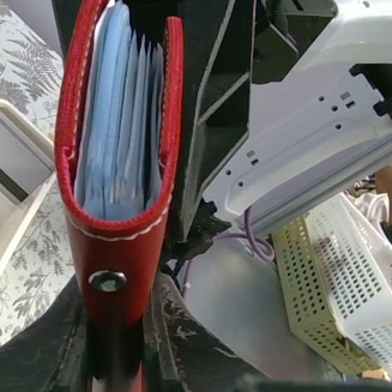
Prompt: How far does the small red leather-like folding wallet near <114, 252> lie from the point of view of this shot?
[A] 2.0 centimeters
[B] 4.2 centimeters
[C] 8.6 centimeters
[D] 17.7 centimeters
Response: C

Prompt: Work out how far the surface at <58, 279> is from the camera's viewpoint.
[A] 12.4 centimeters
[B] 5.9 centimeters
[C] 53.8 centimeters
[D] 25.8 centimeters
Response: C

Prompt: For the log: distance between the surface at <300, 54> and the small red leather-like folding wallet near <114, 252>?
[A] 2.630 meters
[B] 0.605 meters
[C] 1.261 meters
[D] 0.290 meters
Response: D

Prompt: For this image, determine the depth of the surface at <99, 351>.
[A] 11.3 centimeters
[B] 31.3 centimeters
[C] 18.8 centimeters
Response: A

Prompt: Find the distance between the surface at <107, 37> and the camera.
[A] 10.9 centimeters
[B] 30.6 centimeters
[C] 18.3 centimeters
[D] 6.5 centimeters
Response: A

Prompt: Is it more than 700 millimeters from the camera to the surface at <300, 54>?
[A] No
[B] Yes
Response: A

